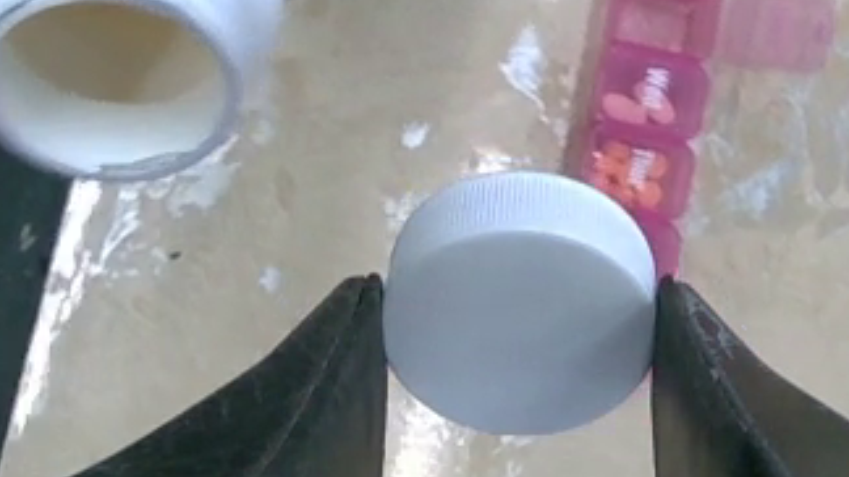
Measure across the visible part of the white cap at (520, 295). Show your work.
Physical span ≈ 3.8 cm
Opposite edges: (520, 174), (520, 433)
Apparent span = 433 - 174 = 259 px
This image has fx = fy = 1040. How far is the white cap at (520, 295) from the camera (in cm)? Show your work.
Depth = focal length × physical span / apparent span = 1040 × 3.8 / 259 = 15.3 cm
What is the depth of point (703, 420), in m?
0.096
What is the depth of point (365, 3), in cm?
36.2
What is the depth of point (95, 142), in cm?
14.8
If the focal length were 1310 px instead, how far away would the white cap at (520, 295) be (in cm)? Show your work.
Depth = focal length × physical span / apparent span = 1310 × 3.8 / 259 = 19.2 cm
